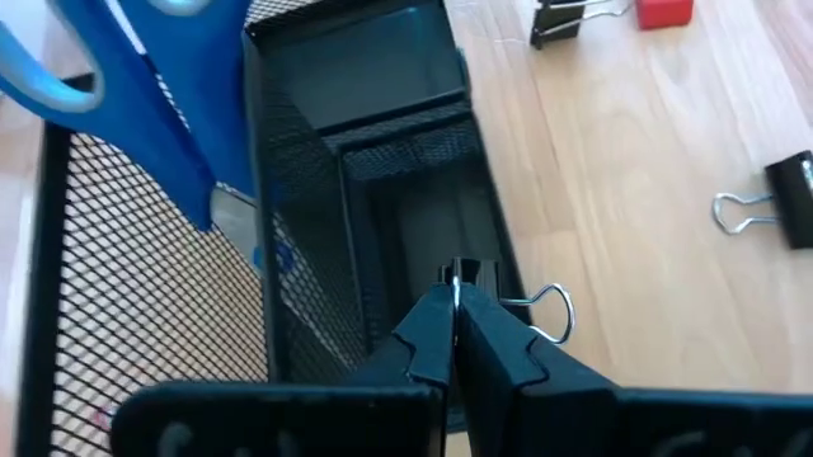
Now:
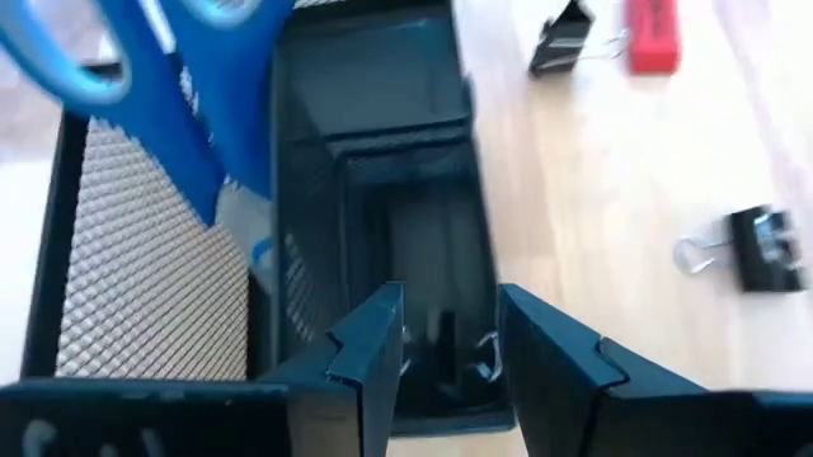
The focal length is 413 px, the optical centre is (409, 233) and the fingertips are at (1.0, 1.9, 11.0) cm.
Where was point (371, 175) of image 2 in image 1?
[373, 168]
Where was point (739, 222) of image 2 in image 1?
[778, 175]
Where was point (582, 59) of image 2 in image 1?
[587, 19]
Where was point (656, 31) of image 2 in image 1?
out of view
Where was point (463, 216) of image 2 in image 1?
[475, 201]
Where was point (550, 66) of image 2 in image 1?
[554, 32]
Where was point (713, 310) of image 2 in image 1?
[762, 271]
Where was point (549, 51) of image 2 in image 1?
[550, 13]
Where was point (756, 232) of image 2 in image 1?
[806, 177]
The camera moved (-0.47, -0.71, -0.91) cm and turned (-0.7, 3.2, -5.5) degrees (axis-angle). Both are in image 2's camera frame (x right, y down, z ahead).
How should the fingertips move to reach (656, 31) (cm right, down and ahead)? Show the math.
Match in image 1: out of view, so can't triangulate
Estimated depth ≈ 19.2 cm
Right of the camera ≈ 11.6 cm
Down from the camera ≈ -9.5 cm
From the fingertips = (right, down, depth) − fingertips = (11.6, -9.5, 19.2) − (1.0, 1.9, 11.0) = (10.6, -11.4, 8.2) cm
Would closing now pinch that exact spot? no
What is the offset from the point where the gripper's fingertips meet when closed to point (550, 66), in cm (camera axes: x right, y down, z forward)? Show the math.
Match in image 1: (554, 32)
Lens distortion: small
Corrected for the turn = (554, 32) rotated by (0.7, -3.2, 5.5) degrees = (548, 43)
Shift in y = 43 − 66 = -23 px
Pixels from centre = 43 − 233 = -190 px
Depth = (focal length × move down − pixels from centre × move ahead) ÷ shift = (413 × (-0.71) − (-190) × (-0.91)) ÷ (-23) = (-293.23 − 172.9) ÷ (-23) = -466.13 ÷ (-23) = 20.3 cm
Right of the camera = (x − centre x) × depth ÷ focal length = (550 − 409) × 20.3 ÷ 413 = 6.9 cm
Down from the camera = (y − centre y) × depth ÷ focal length = (66 − 233) × 20.3 ÷ 413 = -8.2 cm
From the fingertips = (right, down, depth) − fingertips = (6.9, -8.2, 20.3) − (1.0, 1.9, 11.0) = (5.9, -10.1, 9.3) cm
Would closing now pinch that exact spot? no
